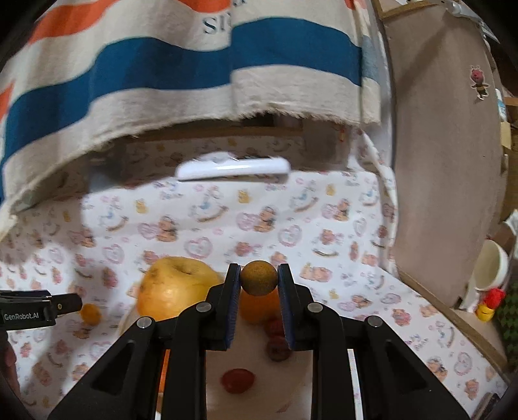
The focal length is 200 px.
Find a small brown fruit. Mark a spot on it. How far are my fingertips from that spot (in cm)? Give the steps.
Where the fingertips would meet: pixel (260, 272), depth ≈ 12.9 cm
Small brown fruit: pixel (260, 278), depth ≈ 11.4 cm
Forward = object depth − fingertip depth = 11.4 − 12.9 = -1.5 cm
Right of the fingertips ≈ 0.0 cm
Down from the fingertips ≈ 0.0 cm
Straight-line distance = √(forward² + right² + down²) = √((-1.5)² + 0.0² + 0.0²) = 1.5 cm
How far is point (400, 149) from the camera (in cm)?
26.3
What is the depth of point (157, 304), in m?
0.139
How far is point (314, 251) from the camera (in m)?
0.297
